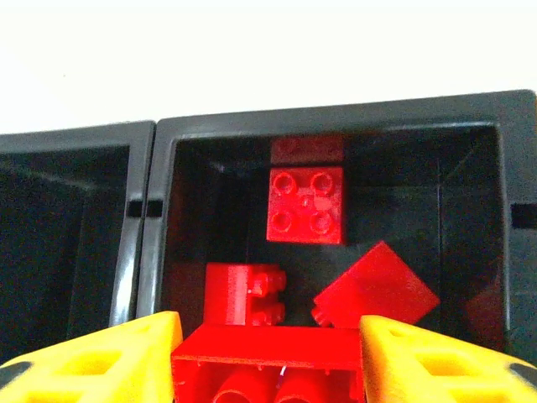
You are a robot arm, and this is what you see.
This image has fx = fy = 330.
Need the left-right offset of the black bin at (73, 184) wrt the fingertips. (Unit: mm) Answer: 127 to the left
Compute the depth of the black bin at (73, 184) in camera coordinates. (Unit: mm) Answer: 211
